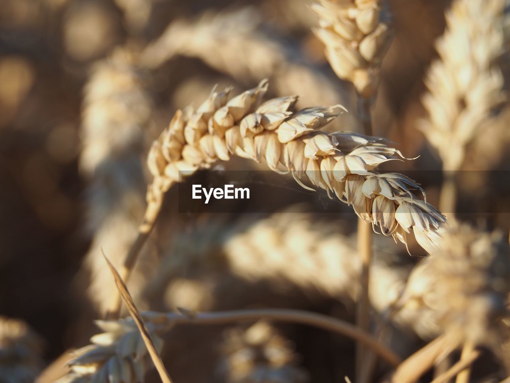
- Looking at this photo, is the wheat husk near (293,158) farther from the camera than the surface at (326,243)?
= nope
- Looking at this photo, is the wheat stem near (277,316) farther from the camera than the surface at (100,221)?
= nope
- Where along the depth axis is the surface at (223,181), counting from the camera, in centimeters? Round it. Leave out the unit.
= 21
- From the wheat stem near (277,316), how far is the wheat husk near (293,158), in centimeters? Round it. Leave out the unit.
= 5
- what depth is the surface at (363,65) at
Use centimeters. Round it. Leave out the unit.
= 19
